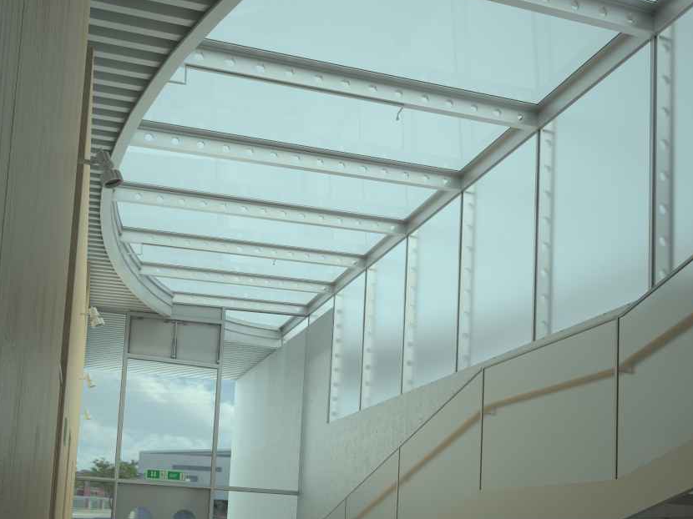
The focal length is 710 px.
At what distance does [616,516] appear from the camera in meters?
4.00

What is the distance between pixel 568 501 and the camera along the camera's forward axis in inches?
174

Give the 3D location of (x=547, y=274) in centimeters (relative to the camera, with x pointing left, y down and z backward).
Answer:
(-217, 19, -806)

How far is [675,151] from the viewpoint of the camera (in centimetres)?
673

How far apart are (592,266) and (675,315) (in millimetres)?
3381

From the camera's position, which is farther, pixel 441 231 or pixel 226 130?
pixel 441 231

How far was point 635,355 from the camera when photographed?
4.26 metres

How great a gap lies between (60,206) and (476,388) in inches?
165

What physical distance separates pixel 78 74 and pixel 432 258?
8.21 metres

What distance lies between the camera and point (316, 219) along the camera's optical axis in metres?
11.4

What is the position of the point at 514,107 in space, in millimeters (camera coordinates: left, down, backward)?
(-1870, -1609, -8858)

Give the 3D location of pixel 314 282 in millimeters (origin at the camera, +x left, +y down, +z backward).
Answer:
(650, 464, -14831)

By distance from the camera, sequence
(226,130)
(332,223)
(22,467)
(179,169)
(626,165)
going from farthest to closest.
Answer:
(332,223), (179,169), (226,130), (626,165), (22,467)

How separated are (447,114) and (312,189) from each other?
9.23 feet

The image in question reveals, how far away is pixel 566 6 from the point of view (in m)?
7.10

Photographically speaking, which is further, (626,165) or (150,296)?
(150,296)

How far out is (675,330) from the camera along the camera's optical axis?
403cm

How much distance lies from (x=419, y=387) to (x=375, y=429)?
1647 mm

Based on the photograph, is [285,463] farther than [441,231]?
Yes

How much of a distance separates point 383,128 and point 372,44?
158 cm

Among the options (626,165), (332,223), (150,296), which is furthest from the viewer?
(150,296)

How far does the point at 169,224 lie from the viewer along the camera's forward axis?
1191 cm

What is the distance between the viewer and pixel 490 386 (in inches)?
223
